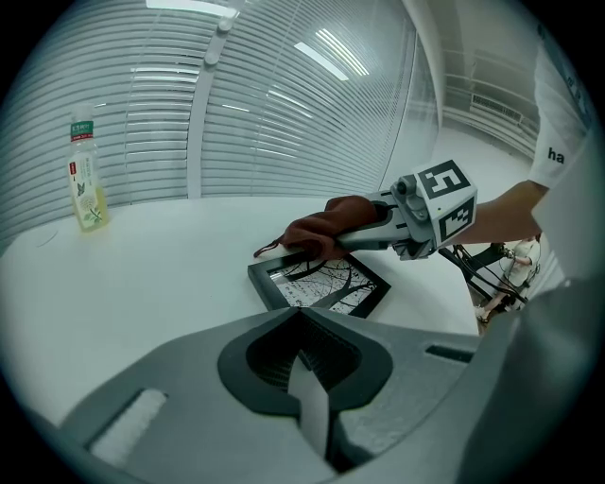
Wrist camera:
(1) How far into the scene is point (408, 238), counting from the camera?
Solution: roughly 164 millimeters
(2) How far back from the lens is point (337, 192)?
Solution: roughly 659 millimeters
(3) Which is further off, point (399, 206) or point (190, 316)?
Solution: point (399, 206)
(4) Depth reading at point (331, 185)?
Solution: roughly 609 millimeters
